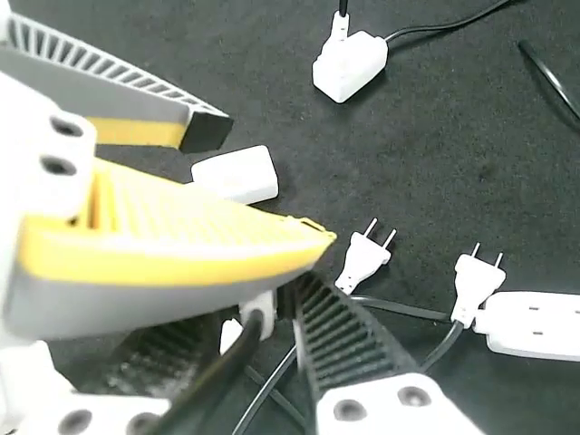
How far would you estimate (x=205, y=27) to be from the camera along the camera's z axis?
1.093ft

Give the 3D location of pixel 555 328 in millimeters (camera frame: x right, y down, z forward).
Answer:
(127, 55, 194)

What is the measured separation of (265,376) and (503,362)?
120mm

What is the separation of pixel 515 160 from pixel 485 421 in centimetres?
15.2

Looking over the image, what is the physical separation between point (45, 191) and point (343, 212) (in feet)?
0.682

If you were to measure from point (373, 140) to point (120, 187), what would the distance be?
222mm

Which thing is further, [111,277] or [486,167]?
[486,167]

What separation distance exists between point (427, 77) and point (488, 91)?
0.135ft

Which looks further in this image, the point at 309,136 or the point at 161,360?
the point at 309,136

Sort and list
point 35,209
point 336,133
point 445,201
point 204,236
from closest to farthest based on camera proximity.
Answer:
1. point 35,209
2. point 204,236
3. point 445,201
4. point 336,133

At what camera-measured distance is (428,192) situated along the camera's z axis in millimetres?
252

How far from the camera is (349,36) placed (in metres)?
0.315

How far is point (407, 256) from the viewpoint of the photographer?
0.772ft

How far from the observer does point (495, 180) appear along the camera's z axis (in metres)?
0.252

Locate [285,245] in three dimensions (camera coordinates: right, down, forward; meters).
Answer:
(0.000, 0.007, 0.087)

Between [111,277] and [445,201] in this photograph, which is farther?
[445,201]

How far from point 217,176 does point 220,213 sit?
0.168 metres

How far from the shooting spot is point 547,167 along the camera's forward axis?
0.828ft

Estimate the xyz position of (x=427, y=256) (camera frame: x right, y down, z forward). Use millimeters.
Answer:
(81, 25, 235)

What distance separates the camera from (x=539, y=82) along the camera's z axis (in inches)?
11.07

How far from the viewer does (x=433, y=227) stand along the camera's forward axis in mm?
242

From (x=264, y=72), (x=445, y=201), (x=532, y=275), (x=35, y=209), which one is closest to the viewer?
(x=35, y=209)

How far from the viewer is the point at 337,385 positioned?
3.28 inches
